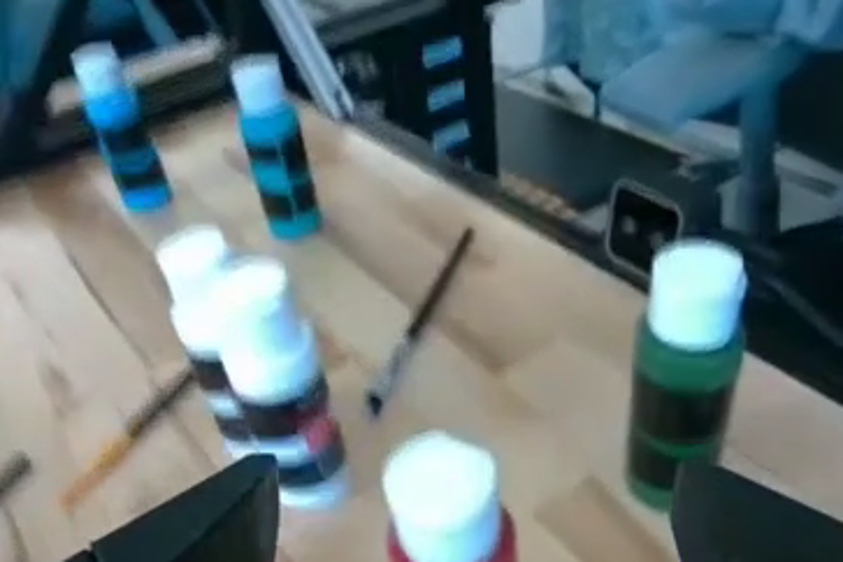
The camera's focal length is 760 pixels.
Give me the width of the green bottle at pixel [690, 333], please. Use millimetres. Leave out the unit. 31
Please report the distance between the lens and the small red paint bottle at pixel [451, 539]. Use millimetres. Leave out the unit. 173
